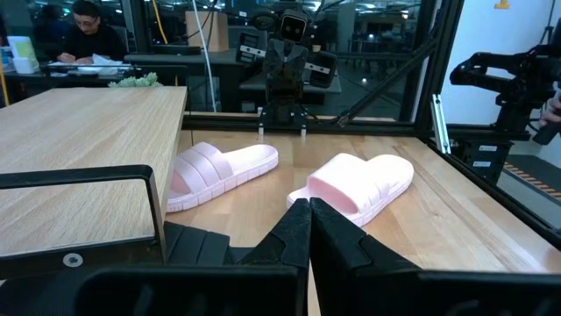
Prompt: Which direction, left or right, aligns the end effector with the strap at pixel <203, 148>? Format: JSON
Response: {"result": "left"}

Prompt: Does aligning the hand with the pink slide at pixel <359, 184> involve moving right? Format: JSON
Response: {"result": true}

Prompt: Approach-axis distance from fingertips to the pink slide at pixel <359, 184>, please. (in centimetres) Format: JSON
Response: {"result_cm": 25}

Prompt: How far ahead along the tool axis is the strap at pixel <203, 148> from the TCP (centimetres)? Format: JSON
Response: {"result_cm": 33}

